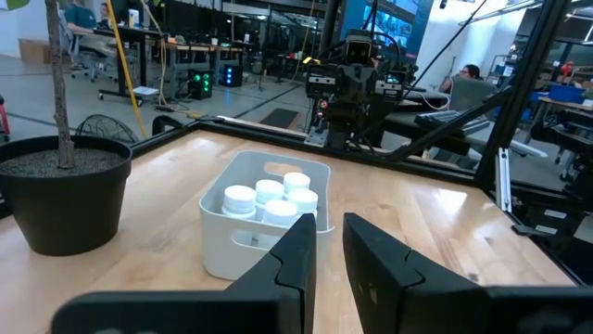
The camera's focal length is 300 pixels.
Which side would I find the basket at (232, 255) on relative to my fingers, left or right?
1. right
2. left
2. left
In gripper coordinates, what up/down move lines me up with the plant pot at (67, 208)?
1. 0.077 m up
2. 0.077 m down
2. 0.077 m down
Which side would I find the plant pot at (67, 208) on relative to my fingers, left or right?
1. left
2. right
1. left
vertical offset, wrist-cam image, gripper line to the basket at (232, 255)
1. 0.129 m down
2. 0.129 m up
1. 0.129 m down
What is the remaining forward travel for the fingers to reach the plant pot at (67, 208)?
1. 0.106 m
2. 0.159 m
2. 0.159 m
